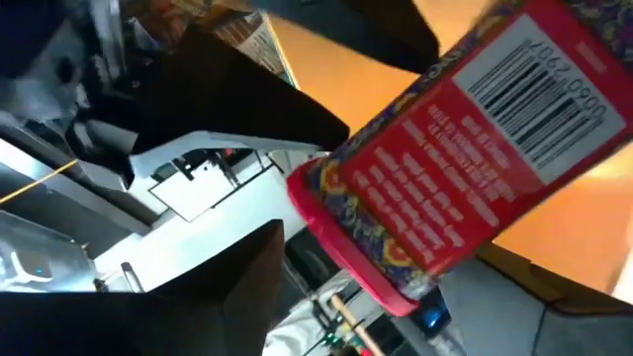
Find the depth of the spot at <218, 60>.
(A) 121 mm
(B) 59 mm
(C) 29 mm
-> (A)
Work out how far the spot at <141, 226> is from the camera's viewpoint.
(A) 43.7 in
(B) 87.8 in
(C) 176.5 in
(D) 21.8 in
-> (C)
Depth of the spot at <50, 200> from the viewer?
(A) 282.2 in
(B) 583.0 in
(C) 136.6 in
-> (C)
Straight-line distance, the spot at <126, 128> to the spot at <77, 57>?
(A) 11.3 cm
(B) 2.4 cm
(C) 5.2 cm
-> (B)
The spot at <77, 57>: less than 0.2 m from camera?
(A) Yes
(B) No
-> (A)
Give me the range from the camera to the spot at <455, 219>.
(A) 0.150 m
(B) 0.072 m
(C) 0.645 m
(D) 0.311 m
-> (B)
